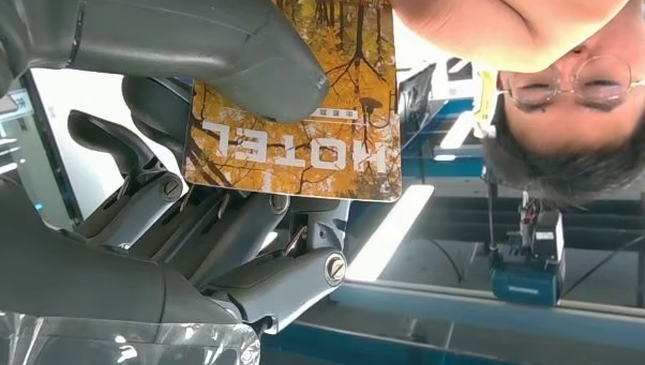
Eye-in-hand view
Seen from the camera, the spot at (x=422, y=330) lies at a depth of 2.39 metres.
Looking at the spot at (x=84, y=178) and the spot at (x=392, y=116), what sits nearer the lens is the spot at (x=392, y=116).
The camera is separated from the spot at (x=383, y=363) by 2.17 metres.
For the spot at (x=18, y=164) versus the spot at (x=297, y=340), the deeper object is the spot at (x=18, y=164).
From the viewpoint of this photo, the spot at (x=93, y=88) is 2.76 metres away.
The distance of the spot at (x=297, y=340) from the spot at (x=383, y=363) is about 0.43 metres.
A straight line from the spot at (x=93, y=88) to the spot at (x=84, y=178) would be 0.60 metres long.
